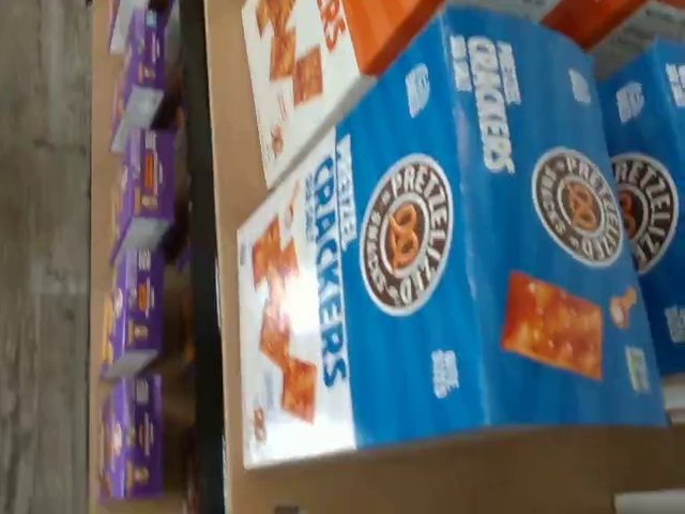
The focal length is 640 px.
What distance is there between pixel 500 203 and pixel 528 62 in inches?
2.36

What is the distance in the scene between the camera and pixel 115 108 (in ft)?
3.41

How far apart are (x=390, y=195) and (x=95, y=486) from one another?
82.9 centimetres

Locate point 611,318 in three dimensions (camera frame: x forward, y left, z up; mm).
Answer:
(202, -81, -15)

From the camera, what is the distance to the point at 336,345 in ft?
0.86

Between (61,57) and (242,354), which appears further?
(61,57)

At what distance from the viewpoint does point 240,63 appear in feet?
1.46

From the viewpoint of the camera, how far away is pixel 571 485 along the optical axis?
1.470ft

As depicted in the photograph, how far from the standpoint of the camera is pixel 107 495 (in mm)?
821

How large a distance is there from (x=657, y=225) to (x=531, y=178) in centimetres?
9.0

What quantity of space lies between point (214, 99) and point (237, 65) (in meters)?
0.04

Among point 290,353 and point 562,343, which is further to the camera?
point 290,353

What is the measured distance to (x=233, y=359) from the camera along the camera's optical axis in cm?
37.0

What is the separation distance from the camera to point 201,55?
18.15 inches

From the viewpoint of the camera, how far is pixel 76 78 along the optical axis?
1.18 m

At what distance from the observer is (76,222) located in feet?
3.57

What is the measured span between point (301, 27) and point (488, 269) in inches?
9.24

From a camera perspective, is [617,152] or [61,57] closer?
[617,152]

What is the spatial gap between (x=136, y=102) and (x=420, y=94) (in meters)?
0.81

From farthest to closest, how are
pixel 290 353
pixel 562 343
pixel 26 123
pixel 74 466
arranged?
1. pixel 26 123
2. pixel 74 466
3. pixel 290 353
4. pixel 562 343

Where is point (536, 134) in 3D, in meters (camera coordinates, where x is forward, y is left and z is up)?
(0.215, -0.062, 0.045)

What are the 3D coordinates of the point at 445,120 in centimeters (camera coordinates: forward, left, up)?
(21.4, -3.1, 4.9)

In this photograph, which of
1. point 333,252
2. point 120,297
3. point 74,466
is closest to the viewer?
point 333,252
